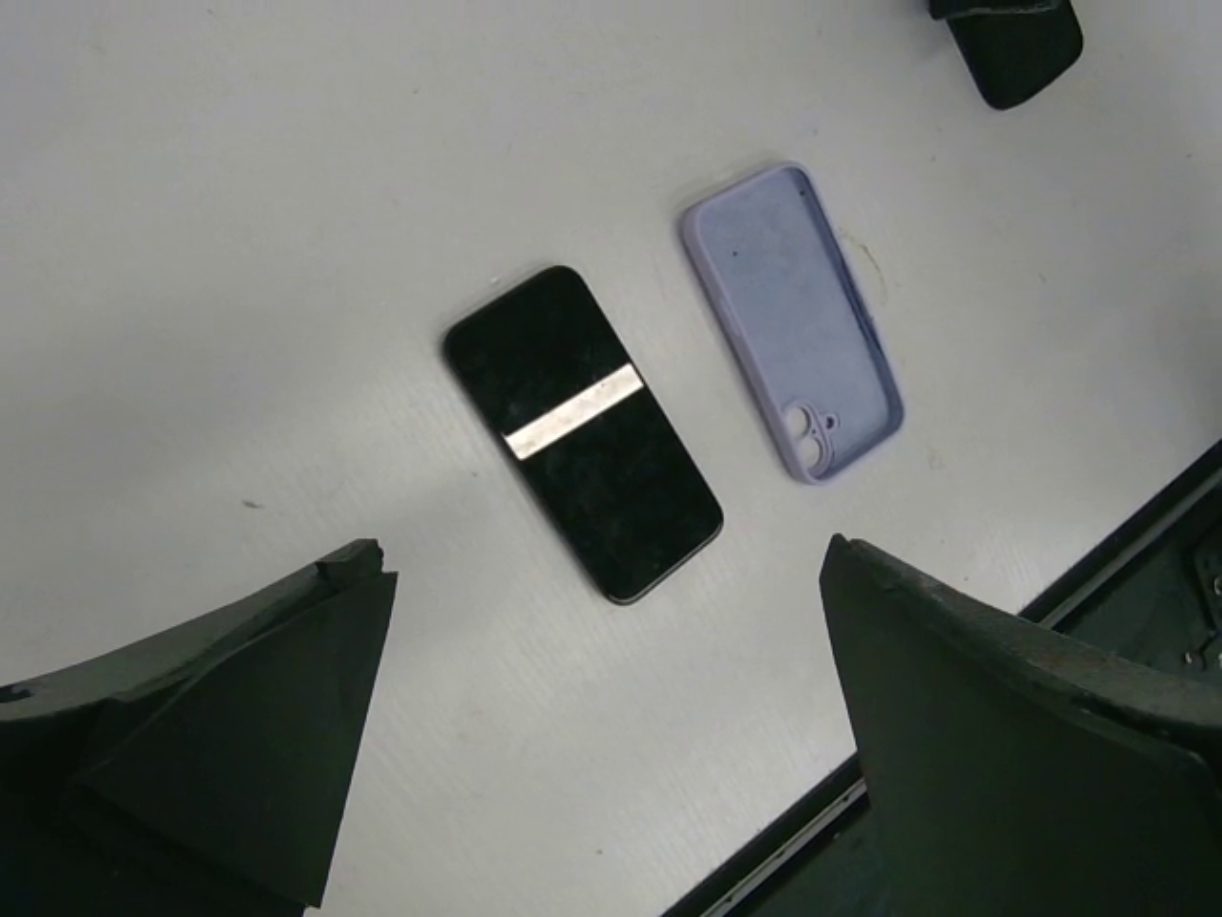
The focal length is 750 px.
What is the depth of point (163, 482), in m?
0.280
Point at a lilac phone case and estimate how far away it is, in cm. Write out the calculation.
Pixel: (766, 253)
Endpoints: (735, 186), (858, 457)
Apparent size = √((858 - 735)² + (457 - 186)²) = 298 px
Physical size ≈ 15.2 cm
Distance = focal length · physical size / apparent size = 750 · 15.2 / 298 = 38.3 cm
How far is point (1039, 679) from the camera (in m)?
0.080
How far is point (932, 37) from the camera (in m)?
0.402
